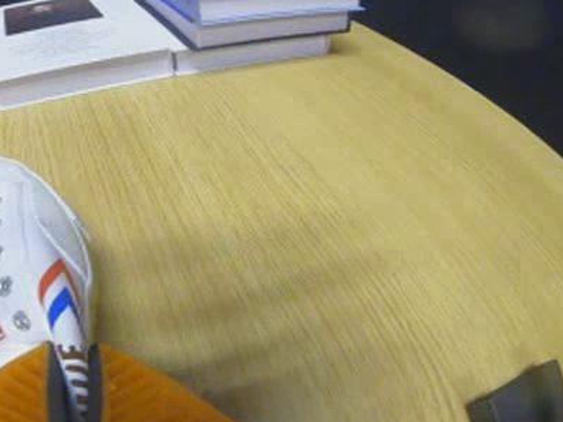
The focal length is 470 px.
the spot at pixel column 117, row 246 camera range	24.4 cm
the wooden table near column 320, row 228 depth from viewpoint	28.1 cm
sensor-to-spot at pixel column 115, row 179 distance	28.4 cm
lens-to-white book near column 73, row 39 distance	37.9 cm
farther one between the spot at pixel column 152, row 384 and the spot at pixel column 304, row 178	the spot at pixel column 304, row 178
